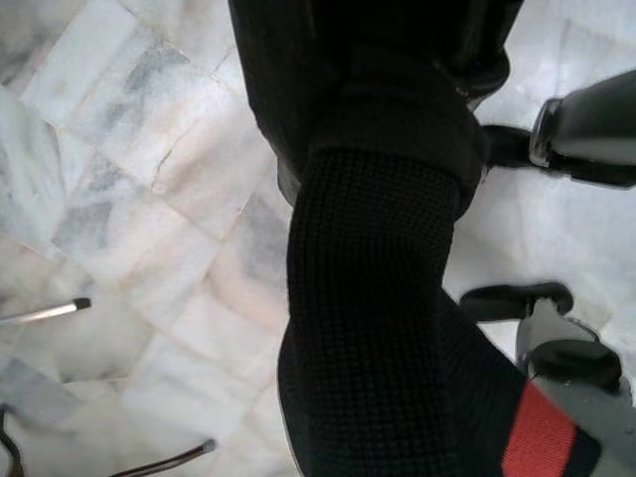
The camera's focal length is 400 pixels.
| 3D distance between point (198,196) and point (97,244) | 27.1 cm |
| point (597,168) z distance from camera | 37.4 cm |
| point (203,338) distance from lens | 86.6 cm |
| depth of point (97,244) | 87.2 cm |
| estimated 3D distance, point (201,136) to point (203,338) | 42.7 cm |
